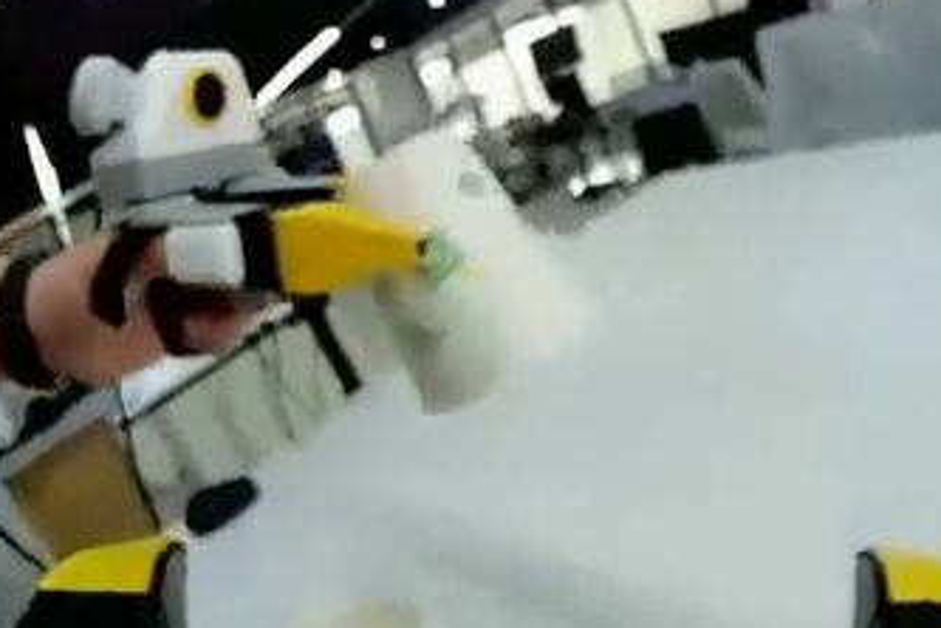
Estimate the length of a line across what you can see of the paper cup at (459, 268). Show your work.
True span ≈ 7.8 cm
Edges: (394, 152), (513, 364)
Span in the image = √((513 - 394)² + (364 - 152)²) = 243 px
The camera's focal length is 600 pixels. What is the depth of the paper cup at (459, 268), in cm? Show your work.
Depth = focal length × true span / span in the image = 600 × 7.8 / 243 = 19.3 cm
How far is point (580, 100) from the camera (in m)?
5.12
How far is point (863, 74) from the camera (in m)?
0.94
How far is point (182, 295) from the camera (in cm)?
25.5
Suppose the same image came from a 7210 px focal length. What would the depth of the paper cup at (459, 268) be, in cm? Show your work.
Depth = focal length × true span / span in the image = 7210 × 7.8 / 243 = 231.4 cm
